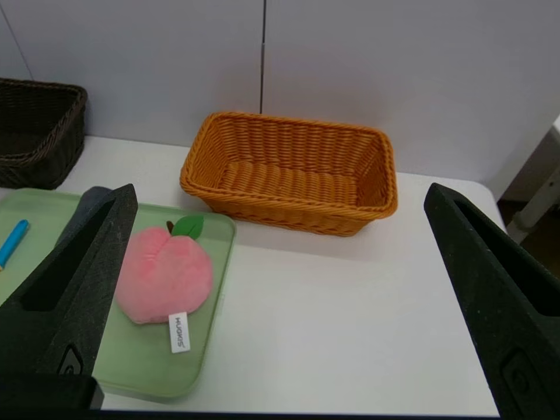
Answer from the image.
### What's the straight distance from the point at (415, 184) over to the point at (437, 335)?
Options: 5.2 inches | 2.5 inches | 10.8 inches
10.8 inches

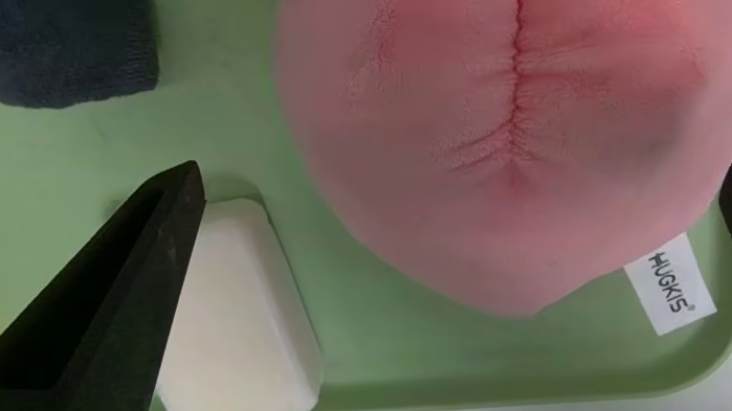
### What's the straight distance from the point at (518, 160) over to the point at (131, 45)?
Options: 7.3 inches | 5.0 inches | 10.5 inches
5.0 inches

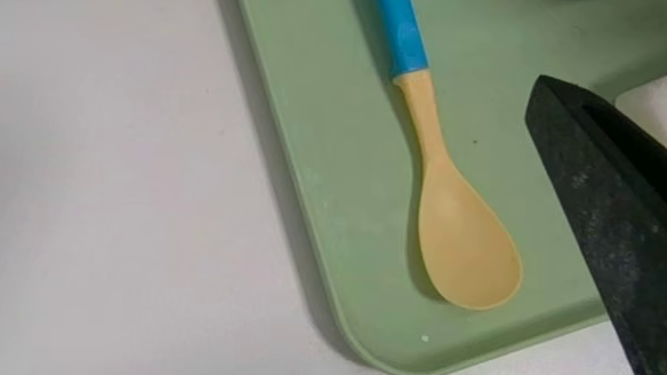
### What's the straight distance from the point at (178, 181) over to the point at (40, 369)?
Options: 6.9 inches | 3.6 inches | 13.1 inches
3.6 inches

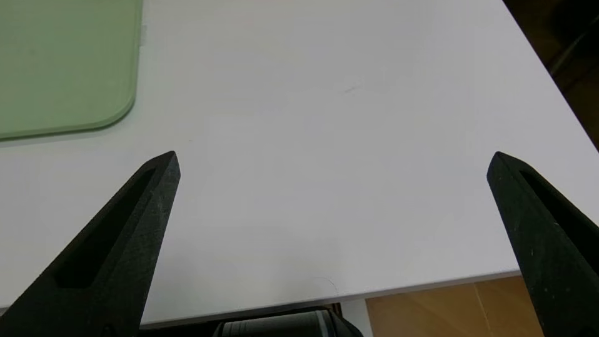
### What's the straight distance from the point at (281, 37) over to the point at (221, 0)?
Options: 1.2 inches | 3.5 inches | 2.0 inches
3.5 inches

